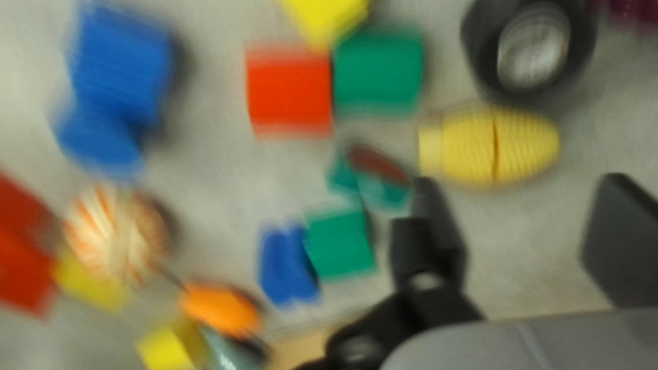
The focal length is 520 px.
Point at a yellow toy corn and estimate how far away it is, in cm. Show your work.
Location: (511, 146)
Edges: (417, 139), (557, 155)
Apparent size = sqrt((557 - 417)^2 + (155 - 139)^2) = 141 px
Real size: about 7.7 cm
Distance from the camera = focal length * real size / apparent size = 520 * 7.7 / 141 = 28.4 cm
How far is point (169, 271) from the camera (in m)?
0.409
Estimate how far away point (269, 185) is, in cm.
34.2
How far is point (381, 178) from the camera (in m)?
0.292
